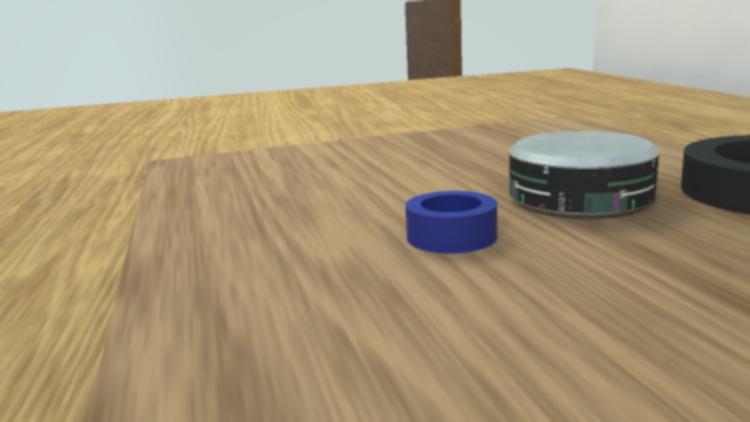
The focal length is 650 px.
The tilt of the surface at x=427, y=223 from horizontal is 90°.
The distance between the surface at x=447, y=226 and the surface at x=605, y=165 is 9.8 centimetres.
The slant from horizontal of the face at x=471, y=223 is 90°.
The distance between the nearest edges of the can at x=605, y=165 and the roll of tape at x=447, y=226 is 3.4 centimetres.
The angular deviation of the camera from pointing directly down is 73°.
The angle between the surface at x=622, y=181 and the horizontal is 90°.
